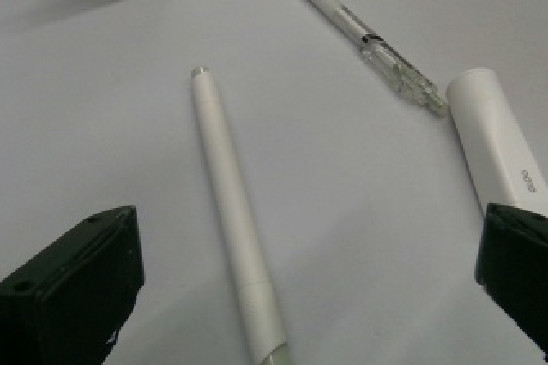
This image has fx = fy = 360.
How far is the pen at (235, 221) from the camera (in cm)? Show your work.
Actual span ~ 1.3 cm
Endpoints: (221, 225), (252, 218)
Apparent span = sqrt((252 - 221)**2 + (225 - 218)**2) = 32 px
Distance = focal length * actual span / apparent span = 360 * 1.3 / 32 = 14.6 cm
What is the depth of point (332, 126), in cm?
18.1
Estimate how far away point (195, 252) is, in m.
0.139
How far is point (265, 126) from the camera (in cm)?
17.7
